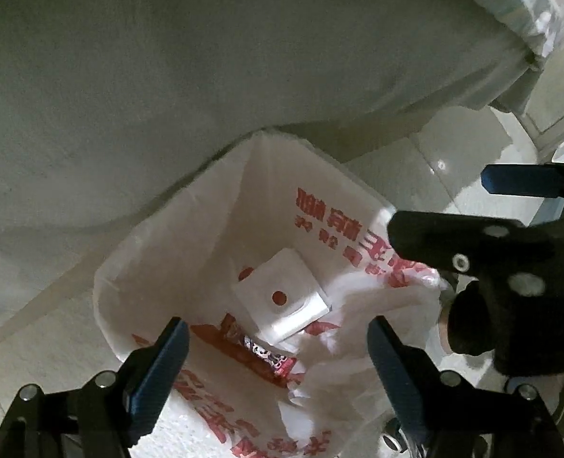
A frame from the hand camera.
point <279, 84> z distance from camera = 14.7 centimeters.
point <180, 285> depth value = 29.0 centimeters.
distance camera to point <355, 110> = 24.8 centimeters.
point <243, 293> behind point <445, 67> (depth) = 17.6 centimeters.
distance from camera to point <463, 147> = 63.3 centimeters.
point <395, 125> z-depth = 46.8 centimeters.
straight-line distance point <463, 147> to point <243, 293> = 65.1 centimeters.
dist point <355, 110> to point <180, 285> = 24.5 centimeters.
